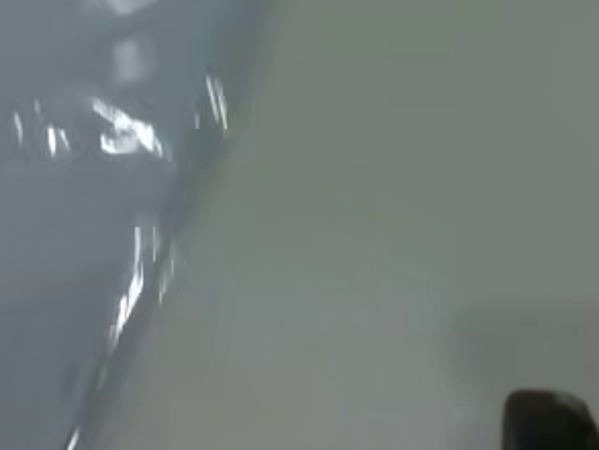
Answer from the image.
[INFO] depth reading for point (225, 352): 38.1 centimeters
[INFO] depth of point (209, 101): 38.9 centimeters
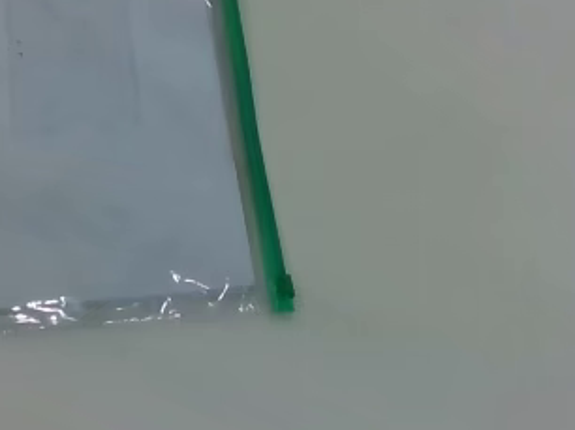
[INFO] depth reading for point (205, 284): 53.2 centimeters
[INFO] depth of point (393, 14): 64.1 centimeters
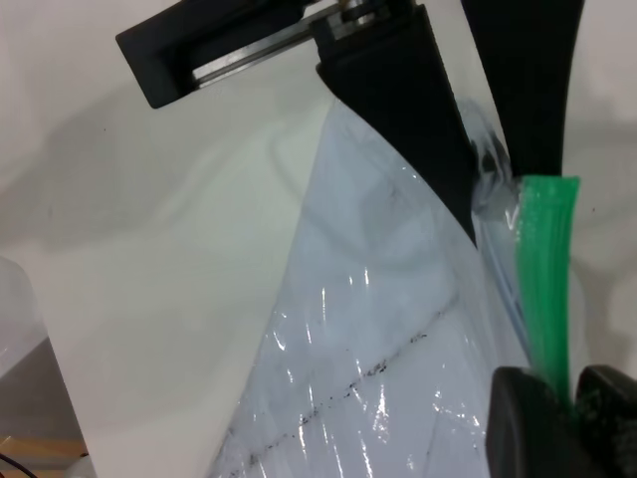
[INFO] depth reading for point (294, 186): 33.0 centimeters
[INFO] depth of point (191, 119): 37.8 centimeters
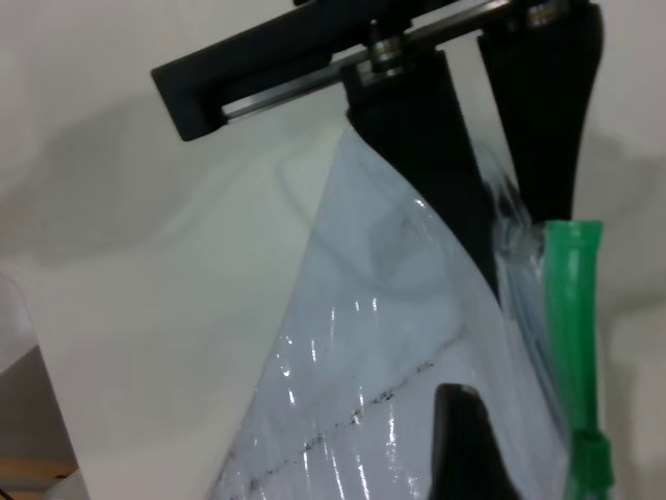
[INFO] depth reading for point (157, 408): 34.2 centimeters
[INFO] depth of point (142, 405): 34.6 centimeters
